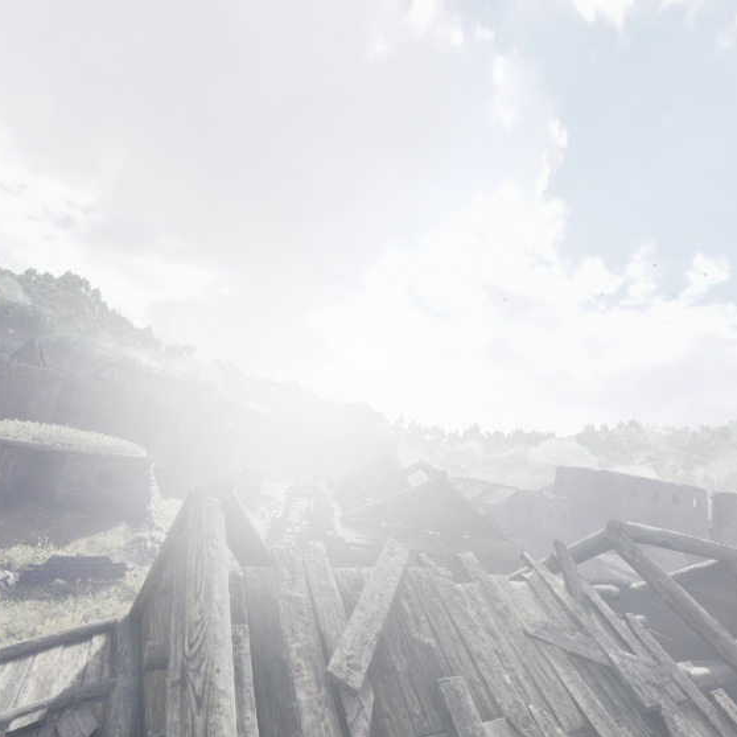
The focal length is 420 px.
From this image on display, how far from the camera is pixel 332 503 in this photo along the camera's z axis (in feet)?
73.8

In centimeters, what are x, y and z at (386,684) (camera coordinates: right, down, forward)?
(19, 345, 466)

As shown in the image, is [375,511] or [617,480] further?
[617,480]

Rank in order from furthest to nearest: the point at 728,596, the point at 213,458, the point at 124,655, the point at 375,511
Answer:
1. the point at 213,458
2. the point at 375,511
3. the point at 728,596
4. the point at 124,655

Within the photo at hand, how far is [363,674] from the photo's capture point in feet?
14.6

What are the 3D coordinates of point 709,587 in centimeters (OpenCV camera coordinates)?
(951, 613, 1196)

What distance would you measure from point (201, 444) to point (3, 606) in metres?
18.6

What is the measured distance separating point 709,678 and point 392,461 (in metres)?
23.6

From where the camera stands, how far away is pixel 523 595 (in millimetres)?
6857

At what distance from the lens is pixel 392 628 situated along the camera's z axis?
5.32 metres

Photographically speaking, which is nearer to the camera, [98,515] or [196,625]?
[196,625]

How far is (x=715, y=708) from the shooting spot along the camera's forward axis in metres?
6.37

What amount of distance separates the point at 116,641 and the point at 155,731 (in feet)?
17.7

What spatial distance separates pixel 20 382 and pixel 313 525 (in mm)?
20055

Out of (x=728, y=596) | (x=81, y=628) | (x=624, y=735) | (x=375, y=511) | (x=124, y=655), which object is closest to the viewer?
(x=624, y=735)

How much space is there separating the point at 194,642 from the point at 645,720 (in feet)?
19.3

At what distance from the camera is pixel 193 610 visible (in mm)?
4274

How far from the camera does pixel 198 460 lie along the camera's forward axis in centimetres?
3104

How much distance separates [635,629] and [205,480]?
97.8 feet

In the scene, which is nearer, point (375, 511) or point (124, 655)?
point (124, 655)

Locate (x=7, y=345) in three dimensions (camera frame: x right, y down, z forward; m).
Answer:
(-58.14, -3.52, 67.56)

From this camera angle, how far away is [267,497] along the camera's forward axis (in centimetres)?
3977

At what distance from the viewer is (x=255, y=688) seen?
410 centimetres
